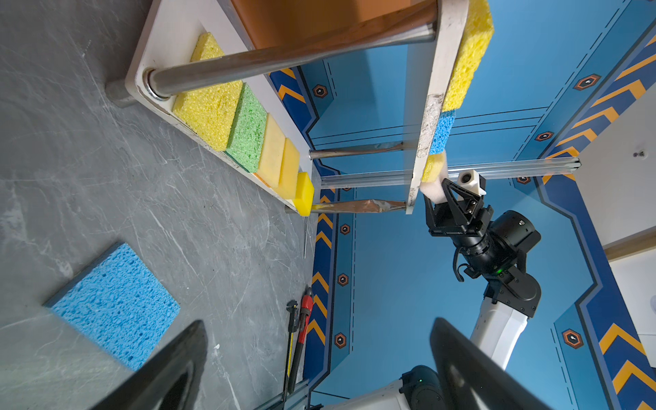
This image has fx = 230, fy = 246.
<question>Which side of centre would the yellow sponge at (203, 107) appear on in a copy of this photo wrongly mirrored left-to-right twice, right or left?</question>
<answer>left</answer>
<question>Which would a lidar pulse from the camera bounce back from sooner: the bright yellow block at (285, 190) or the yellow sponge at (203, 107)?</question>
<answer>the yellow sponge</answer>
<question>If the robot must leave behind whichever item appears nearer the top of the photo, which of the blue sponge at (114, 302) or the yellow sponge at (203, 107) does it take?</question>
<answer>the blue sponge</answer>
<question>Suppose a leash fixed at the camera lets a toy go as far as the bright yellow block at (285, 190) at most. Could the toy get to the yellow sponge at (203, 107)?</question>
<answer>yes</answer>
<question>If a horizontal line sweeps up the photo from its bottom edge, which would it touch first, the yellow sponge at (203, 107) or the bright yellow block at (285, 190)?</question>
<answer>the bright yellow block</answer>
